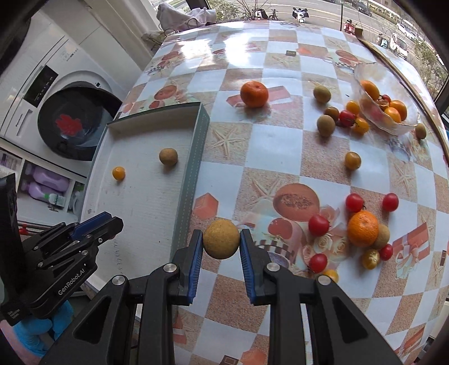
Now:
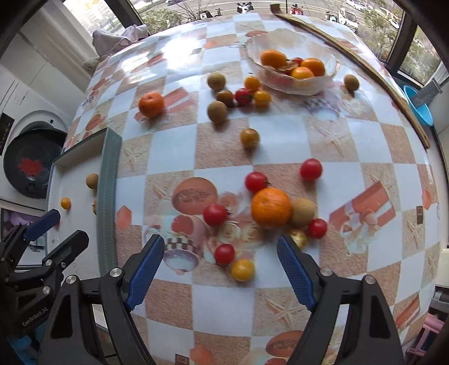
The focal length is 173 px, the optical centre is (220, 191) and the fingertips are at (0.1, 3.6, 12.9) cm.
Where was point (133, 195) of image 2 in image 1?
[223, 184]
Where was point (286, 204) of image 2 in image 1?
[377, 228]
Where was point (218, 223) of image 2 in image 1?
[320, 234]
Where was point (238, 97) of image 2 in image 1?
[343, 118]
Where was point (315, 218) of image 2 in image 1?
[387, 243]
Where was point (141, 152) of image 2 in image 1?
[237, 140]
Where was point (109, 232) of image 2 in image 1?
[185, 219]
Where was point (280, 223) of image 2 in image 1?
[370, 243]
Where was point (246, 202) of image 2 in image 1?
[341, 218]
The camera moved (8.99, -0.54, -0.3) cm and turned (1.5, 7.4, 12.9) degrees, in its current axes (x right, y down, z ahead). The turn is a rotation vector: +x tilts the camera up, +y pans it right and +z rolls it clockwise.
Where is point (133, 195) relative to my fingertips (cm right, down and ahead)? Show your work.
In image 1: (223, 184)
Lens distortion: too large to triangulate
Estimated depth: about 20.5 cm
Right of the camera: about -11.4 cm
Down from the camera: about 0.4 cm
Offset = (right, down, depth) - fingertips = (-11.4, 0.4, 20.5) - (0.1, 3.6, 12.9) = (-11.5, -3.2, 7.6) cm
Between the fingers? no
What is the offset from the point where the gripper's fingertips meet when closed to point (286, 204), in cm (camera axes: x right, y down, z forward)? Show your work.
In image 1: (377, 228)
Lens distortion: too large to triangulate
Estimated depth: about 13.5 cm
Right of the camera: about 5.4 cm
Down from the camera: about 1.0 cm
Offset = (right, down, depth) - fingertips = (5.4, 1.0, 13.5) - (0.1, 3.6, 12.9) = (5.3, -2.6, 0.6) cm
Between the fingers? no
